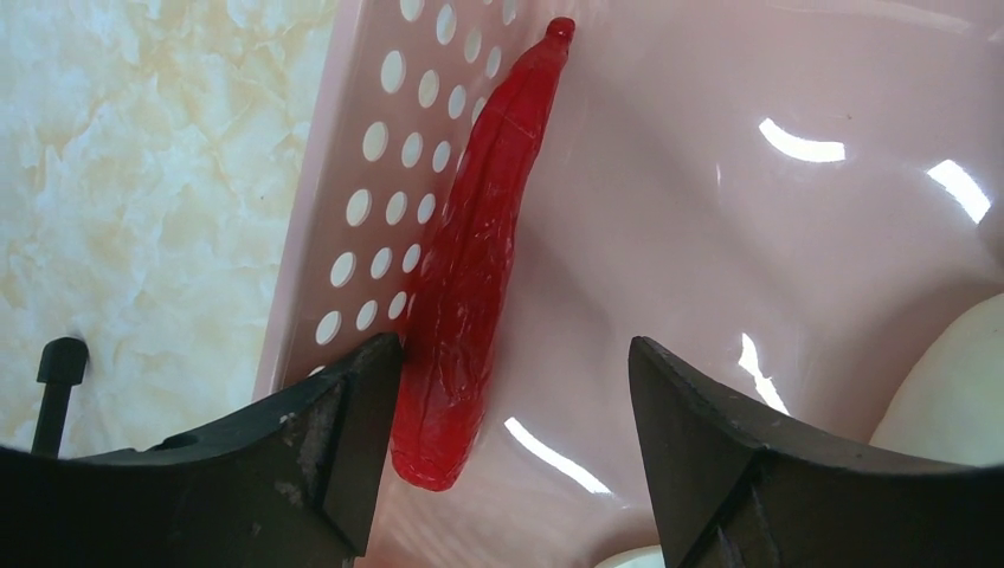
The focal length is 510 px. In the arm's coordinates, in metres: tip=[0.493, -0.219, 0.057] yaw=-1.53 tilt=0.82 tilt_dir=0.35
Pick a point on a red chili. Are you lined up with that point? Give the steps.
Red chili: at (462, 281)
Going straight down, the gripper lands at: (536, 331)
Error right in the image ≈ -0.011 m
Error up in the image ≈ 0.021 m
Image right, in the arm's axes = (cos(yaw), sin(yaw)) = (cos(-1.53), sin(-1.53)) = (0.041, -0.999)
Image up, in the arm's axes = (-sin(yaw), cos(yaw)) = (0.999, 0.041)
Move = error right × image right + error up × image up = -0.011 × (0.041, -0.999) + 0.021 × (0.999, 0.041) = (0.021, 0.012) m
Target = tip + move = (0.493, -0.219) + (0.021, 0.012) = (0.514, -0.207) m
Length of the move = √(0.021² + 0.012²) = 0.024 m
Lined up (within 0.02 m)? 0.024 ≥ 0.02, so no
